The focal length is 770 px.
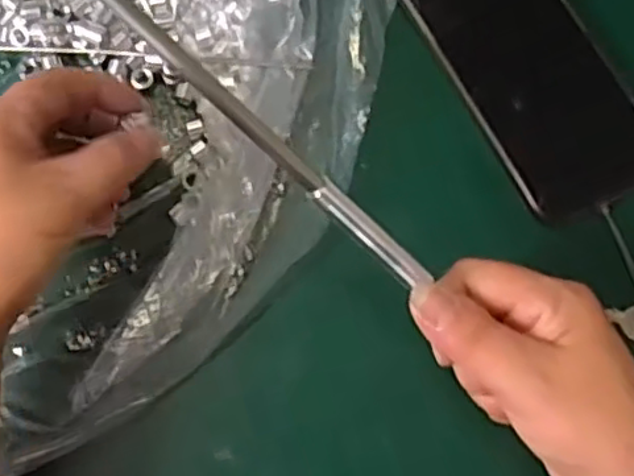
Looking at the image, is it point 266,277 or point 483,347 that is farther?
point 266,277

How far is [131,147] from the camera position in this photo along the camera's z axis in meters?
0.335

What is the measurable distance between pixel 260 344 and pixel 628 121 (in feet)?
0.737

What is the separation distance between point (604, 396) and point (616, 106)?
17.9cm

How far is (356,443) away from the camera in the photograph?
38.6 cm

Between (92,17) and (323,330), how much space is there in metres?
0.207

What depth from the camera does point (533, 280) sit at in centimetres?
33.9

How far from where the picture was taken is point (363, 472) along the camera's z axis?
0.384 metres

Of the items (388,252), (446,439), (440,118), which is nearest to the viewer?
(388,252)

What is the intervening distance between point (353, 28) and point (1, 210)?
7.92 inches

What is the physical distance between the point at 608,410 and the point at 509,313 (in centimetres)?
5.1

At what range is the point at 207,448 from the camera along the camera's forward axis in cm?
38.3

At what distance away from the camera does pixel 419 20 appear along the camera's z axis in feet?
1.405

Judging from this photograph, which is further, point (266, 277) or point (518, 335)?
point (266, 277)

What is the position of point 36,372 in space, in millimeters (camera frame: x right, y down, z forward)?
(-141, 67, 382)

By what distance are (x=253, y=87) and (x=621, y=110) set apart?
19.4 centimetres

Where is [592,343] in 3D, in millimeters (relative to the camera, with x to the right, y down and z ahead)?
(106, 40, 326)

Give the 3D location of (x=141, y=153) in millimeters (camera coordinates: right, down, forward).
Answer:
(-79, -38, 341)

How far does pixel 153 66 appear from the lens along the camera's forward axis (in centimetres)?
40.3

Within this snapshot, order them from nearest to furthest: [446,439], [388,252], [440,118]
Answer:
[388,252] < [446,439] < [440,118]

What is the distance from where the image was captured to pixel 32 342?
38.2 centimetres

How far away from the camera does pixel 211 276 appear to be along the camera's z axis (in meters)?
0.387

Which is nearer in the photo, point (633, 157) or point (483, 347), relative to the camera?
point (483, 347)
